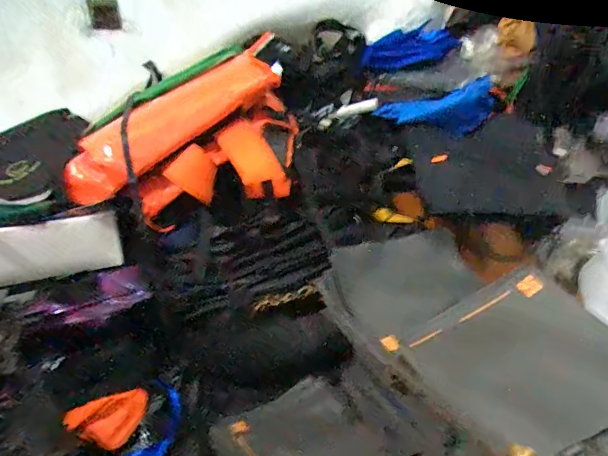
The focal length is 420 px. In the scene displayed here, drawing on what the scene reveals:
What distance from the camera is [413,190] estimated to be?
109.0 centimetres

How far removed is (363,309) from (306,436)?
1.036 feet

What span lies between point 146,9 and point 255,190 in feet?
2.602

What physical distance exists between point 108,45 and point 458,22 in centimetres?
108.0

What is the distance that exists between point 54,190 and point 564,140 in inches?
54.53

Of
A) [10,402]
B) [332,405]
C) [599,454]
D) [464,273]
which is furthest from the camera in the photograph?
[464,273]

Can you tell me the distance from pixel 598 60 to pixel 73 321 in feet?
4.887

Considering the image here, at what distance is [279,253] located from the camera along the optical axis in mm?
958

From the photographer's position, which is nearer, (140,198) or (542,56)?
(140,198)

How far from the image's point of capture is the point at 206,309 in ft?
2.973

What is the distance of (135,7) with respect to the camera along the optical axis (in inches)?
49.34

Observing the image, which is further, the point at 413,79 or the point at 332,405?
the point at 413,79

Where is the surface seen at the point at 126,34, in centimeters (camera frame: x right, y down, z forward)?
(-52.7, -57.4, 124.6)

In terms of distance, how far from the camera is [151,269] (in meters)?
0.923

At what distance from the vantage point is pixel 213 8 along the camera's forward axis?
4.719ft

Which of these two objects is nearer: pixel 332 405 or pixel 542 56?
pixel 332 405

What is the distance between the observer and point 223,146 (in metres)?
0.895

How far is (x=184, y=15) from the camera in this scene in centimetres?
138.5

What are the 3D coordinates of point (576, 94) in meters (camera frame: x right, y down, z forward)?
(0.797, -0.391, 1.230)

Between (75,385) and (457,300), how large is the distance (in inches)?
34.72

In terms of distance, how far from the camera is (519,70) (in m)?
1.263

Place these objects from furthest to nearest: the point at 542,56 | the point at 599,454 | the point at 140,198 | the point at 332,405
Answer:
the point at 542,56, the point at 332,405, the point at 140,198, the point at 599,454

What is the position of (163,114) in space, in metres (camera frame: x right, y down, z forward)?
(-0.290, -0.234, 0.870)
